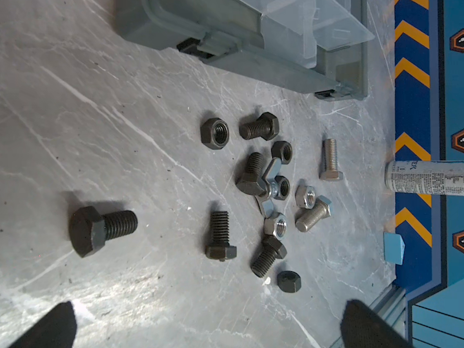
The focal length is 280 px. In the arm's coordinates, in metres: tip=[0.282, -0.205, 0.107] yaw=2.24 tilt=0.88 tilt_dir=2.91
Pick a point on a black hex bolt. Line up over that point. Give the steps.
Black hex bolt: pixel (94, 228)
Spot straight below the gripper: (94, 256)
Offset right in the image ≈ -0.009 m
Offset up in the image ≈ 0.020 m
Image right, in the arm's axes = (cos(yaw), sin(yaw)) = (cos(2.24), sin(2.24)) = (-0.620, 0.784)
Image up, in the arm's axes = (-sin(yaw), cos(yaw)) = (-0.784, -0.620)
Move = offset right * image right + offset up * image up = -0.009 * (-0.620, 0.784) + 0.020 * (-0.784, -0.620) = (-0.010, -0.019) m
New position = tip + move = (0.282, -0.205) + (-0.010, -0.019) = (0.272, -0.224) m
Distance to move = sqrt((-0.010)^2 + (-0.019)^2) = 0.021 m
Lined up already (within 0.02 m)? 0.021 >= 0.02, so no
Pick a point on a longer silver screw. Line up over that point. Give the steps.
Longer silver screw: pixel (320, 210)
Spot straight below the gripper: (94, 256)
Offset right in the image ≈ 0.250 m
Offset up in the image ≈ 0.003 m
Image right, in the arm's axes = (cos(yaw), sin(yaw)) = (cos(2.24), sin(2.24)) = (-0.620, 0.784)
Image up, in the arm's axes = (-sin(yaw), cos(yaw)) = (-0.784, -0.620)
Move = offset right * image right + offset up * image up = 0.250 * (-0.620, 0.784) + 0.003 * (-0.784, -0.620) = (-0.157, 0.194) m
New position = tip + move = (0.282, -0.205) + (-0.157, 0.194) = (0.125, -0.011) m
Distance to move = sqrt((-0.157)^2 + 0.194^2) = 0.250 m
Lined up already (within 0.02 m)? 0.250 >= 0.02, so no
